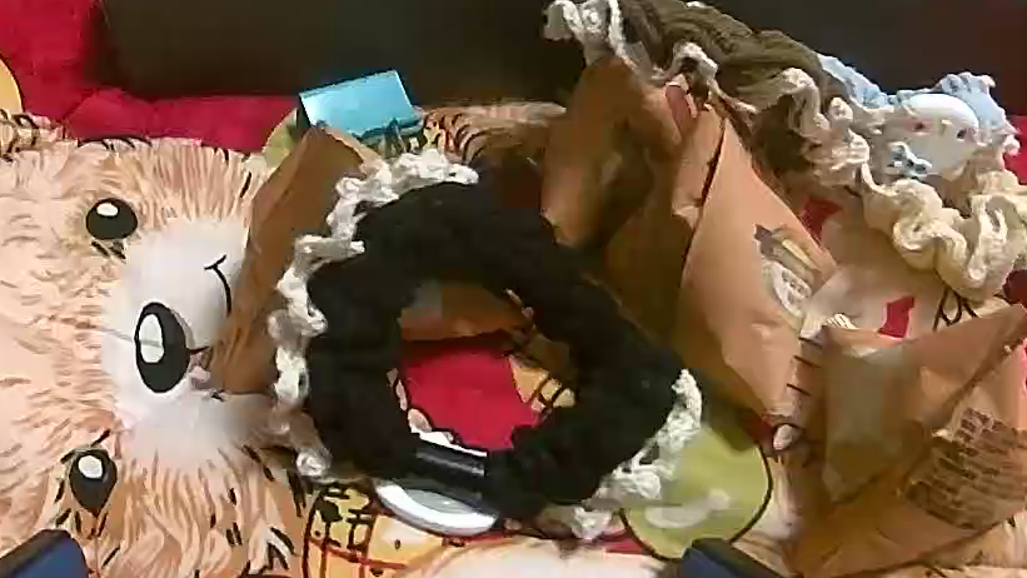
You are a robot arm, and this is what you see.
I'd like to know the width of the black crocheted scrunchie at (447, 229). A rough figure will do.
5 cm
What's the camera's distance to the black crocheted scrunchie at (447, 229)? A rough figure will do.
15 cm
